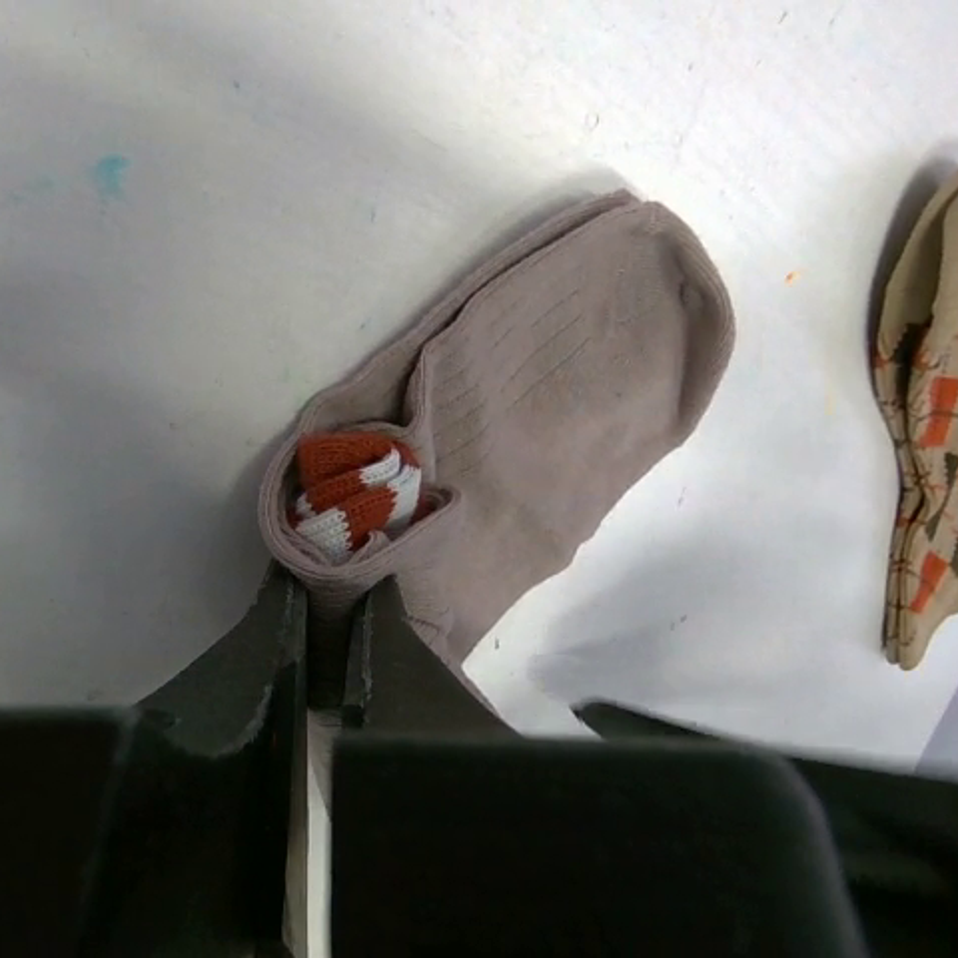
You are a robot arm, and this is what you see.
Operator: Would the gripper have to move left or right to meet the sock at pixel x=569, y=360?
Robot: right
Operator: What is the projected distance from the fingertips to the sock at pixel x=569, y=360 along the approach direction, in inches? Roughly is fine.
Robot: ~2 in
